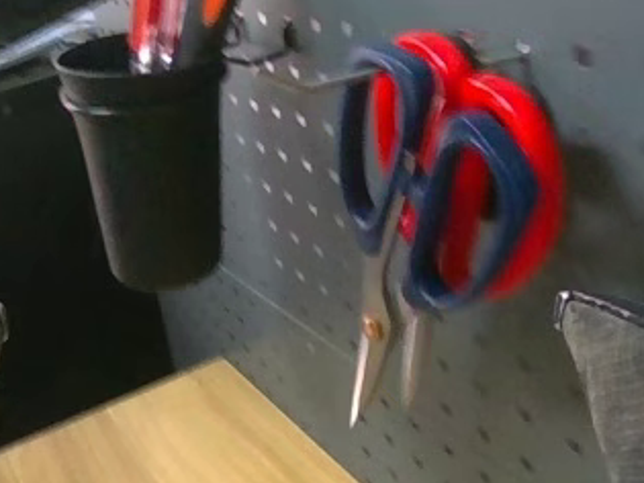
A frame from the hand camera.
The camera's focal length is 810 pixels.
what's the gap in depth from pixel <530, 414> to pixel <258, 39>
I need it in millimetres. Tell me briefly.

Pixel <258, 39> is farther by 80 mm.

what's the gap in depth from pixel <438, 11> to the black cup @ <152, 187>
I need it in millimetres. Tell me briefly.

The black cup @ <152, 187> is farther by 84 mm.

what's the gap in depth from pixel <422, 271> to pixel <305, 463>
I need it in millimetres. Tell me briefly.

Pixel <305, 463> is farther by 242 mm.

